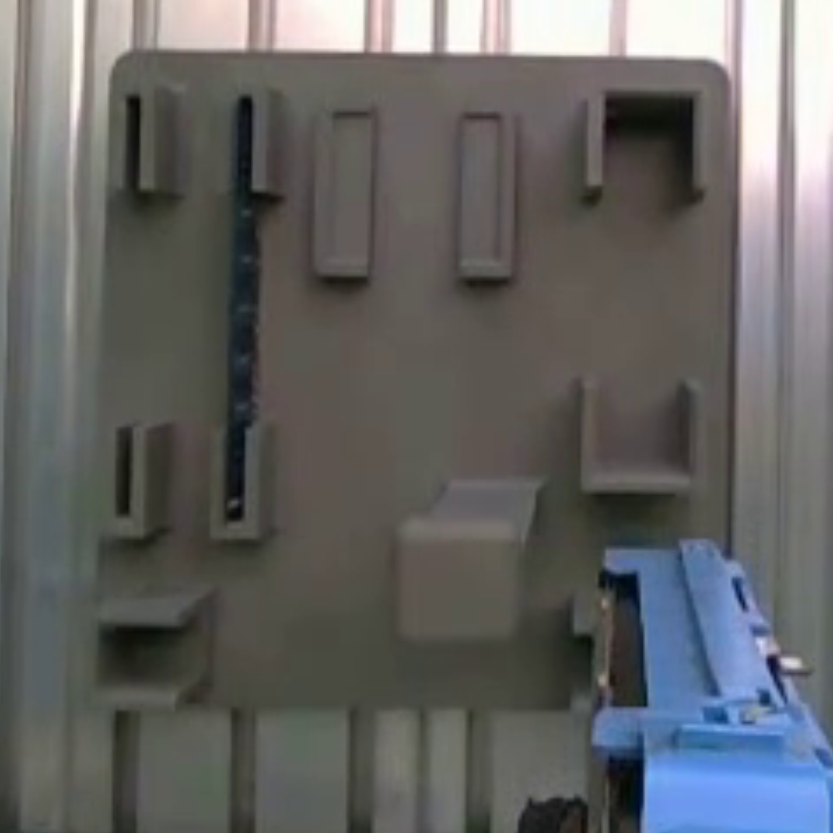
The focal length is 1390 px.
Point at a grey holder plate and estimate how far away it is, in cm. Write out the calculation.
Location: (414, 313)
Edges: (411, 705), (419, 61)
Span in the image = √((419 - 411)² + (705 - 61)²) = 644 px
Actual span ≈ 21.4 cm
Depth = focal length × actual span / span in the image = 1390 × 21.4 / 644 = 46.2 cm
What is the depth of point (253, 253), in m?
0.452
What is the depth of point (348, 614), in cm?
45.8
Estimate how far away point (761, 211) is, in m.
0.471
